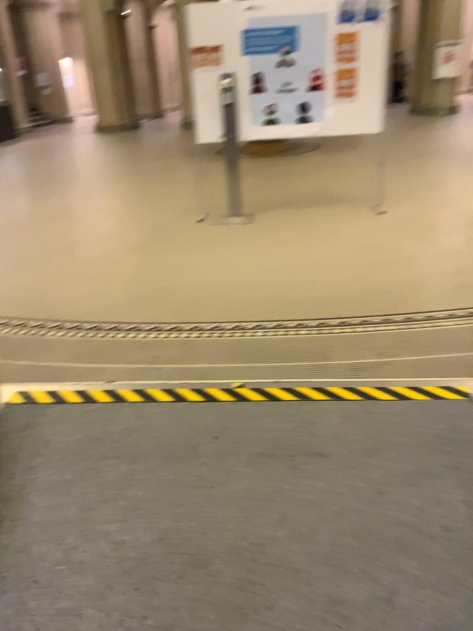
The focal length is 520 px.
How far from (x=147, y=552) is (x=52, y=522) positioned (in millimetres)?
373

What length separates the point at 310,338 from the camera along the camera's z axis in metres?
2.87

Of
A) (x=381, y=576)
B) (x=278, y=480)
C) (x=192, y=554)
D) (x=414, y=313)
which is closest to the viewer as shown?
(x=381, y=576)

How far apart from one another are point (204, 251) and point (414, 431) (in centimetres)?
269

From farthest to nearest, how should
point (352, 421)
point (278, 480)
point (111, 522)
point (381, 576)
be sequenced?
point (352, 421), point (278, 480), point (111, 522), point (381, 576)

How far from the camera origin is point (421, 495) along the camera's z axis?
1.75 m

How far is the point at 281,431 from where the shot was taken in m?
2.13

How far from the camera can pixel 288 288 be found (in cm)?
353

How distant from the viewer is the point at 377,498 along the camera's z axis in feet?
5.78

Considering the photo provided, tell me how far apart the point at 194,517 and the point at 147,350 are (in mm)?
1254

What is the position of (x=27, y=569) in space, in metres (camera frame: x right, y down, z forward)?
(-0.63, 0.79, 1.59)

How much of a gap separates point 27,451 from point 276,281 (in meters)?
2.07

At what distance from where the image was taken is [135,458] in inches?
79.9

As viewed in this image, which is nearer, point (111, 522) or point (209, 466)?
point (111, 522)

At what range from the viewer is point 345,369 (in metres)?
2.54

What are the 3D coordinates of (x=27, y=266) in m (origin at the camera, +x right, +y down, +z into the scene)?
(-1.70, -0.35, 4.27)

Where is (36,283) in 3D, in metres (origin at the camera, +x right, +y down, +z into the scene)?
(-1.48, -0.19, 3.90)

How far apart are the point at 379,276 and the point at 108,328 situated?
73.6 inches

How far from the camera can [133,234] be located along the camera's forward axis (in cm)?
493

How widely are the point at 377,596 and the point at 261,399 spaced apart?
3.39ft

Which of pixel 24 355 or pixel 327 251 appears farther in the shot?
pixel 327 251

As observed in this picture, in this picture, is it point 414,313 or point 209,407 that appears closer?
point 209,407

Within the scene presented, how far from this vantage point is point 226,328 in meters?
3.04
